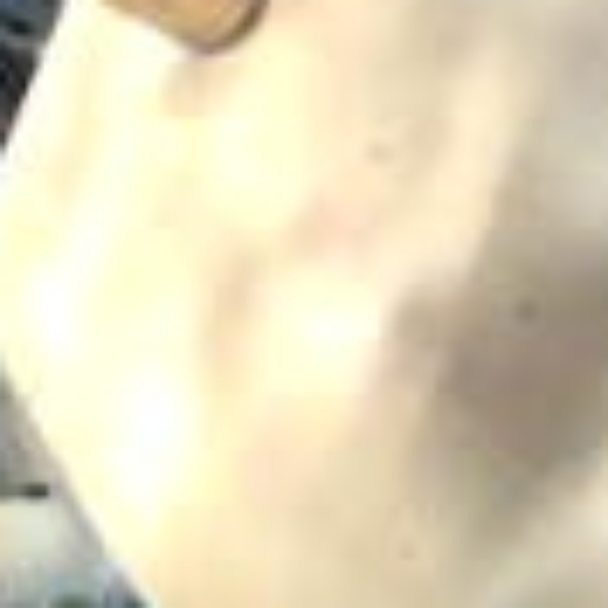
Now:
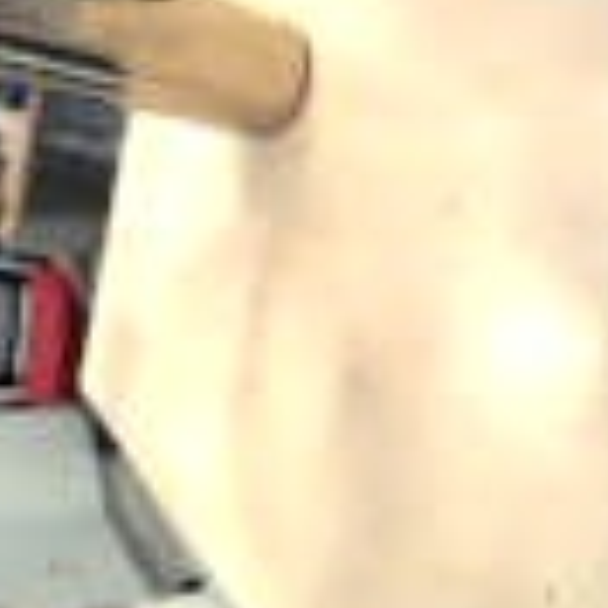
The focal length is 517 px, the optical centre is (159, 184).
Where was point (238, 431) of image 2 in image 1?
[117, 341]
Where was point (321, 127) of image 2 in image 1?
[262, 54]
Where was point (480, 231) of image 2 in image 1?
[402, 186]
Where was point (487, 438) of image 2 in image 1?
[369, 386]
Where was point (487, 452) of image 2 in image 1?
[366, 400]
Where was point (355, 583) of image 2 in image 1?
[212, 509]
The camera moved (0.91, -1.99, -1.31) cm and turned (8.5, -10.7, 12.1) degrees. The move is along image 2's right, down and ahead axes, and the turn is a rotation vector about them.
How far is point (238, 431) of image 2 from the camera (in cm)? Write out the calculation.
Same point in image 1: (117, 341)
Lens distortion: too large to triangulate
Depth by eye ≈ 39.8 cm
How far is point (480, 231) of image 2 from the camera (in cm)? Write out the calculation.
Same point in image 1: (402, 186)
Lens distortion: too large to triangulate
Depth by eye ≈ 25.0 cm
